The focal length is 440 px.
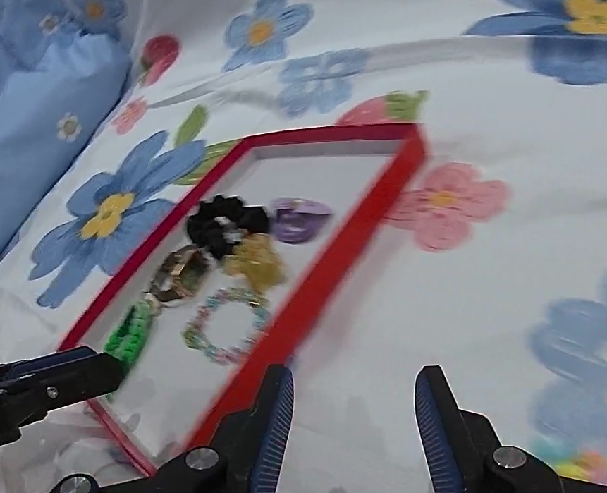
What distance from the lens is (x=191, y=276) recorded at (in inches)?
13.08

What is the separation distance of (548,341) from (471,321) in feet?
0.137

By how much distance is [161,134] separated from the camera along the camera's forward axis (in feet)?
1.894

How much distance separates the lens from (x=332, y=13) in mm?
495

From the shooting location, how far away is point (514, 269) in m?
0.213

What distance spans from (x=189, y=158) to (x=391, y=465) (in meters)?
0.417

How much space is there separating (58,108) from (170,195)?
1.317 feet

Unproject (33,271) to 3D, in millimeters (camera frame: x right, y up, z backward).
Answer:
(-366, -29, -504)

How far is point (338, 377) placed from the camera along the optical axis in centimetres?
21.7

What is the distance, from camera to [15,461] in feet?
0.750

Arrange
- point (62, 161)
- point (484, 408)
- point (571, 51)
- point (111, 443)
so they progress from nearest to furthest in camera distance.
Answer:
point (484, 408), point (111, 443), point (571, 51), point (62, 161)

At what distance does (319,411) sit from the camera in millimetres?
206

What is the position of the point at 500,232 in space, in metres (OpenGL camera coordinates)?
(0.114, 0.009, -0.234)

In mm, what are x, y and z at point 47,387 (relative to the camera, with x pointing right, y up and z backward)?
(-113, -59, -159)

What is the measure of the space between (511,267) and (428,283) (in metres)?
0.048

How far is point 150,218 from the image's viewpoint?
1.444 ft

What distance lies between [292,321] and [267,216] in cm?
13.1

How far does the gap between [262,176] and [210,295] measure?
0.139 metres

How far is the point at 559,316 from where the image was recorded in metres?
0.183

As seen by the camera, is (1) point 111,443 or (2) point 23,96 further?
(2) point 23,96

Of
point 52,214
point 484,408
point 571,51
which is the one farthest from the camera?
point 52,214

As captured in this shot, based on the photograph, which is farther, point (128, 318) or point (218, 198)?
point (218, 198)

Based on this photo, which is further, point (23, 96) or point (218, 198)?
point (23, 96)
